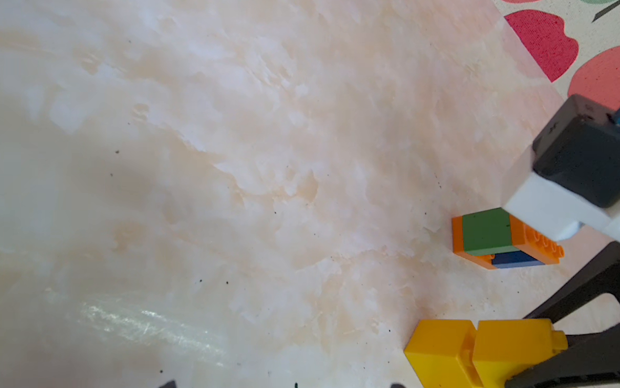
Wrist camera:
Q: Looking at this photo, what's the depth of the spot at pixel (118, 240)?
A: 147 millimeters.
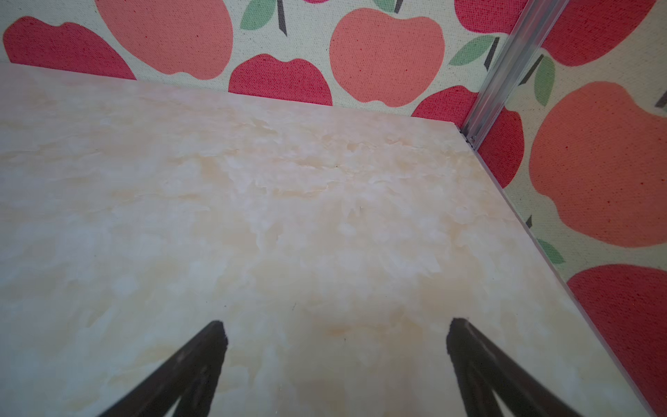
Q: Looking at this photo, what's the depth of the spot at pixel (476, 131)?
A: 454 millimeters.
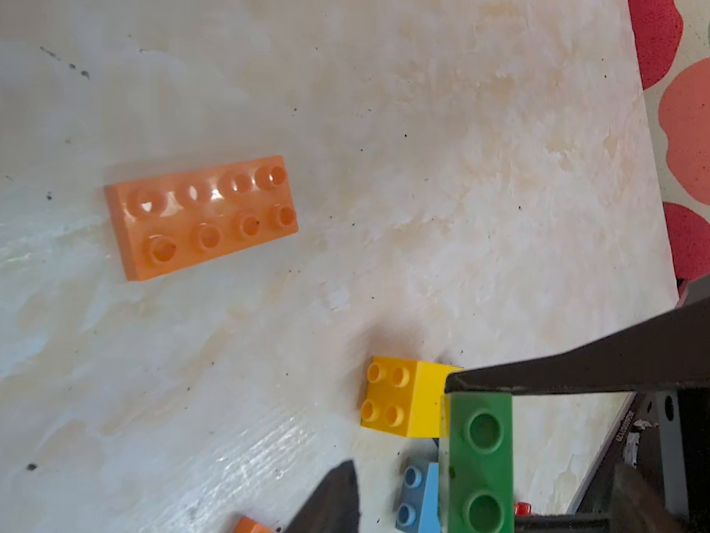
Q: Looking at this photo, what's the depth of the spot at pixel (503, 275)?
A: 353 millimeters.
